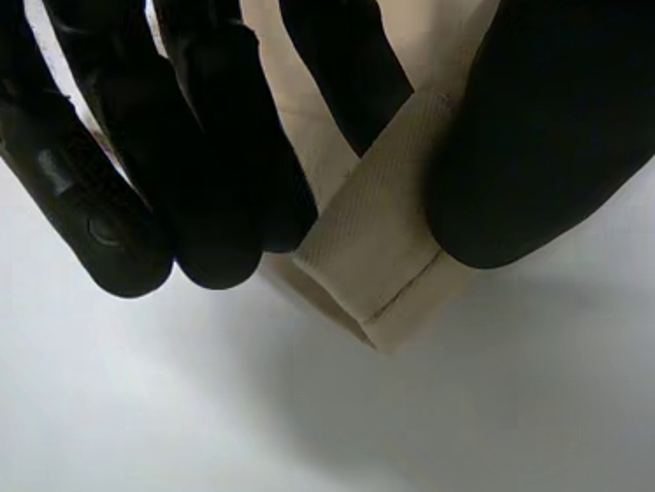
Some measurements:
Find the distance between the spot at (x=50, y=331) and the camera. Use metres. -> 0.298 m.
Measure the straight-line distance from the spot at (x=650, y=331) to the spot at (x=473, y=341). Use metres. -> 0.040 m.
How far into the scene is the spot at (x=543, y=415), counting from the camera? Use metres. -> 0.151 m.
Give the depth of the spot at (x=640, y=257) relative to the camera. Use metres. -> 0.158 m.
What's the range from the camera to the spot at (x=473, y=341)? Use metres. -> 0.170 m.
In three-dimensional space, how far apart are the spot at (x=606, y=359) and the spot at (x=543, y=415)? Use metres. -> 0.018 m.
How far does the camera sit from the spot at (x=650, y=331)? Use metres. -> 0.148 m.
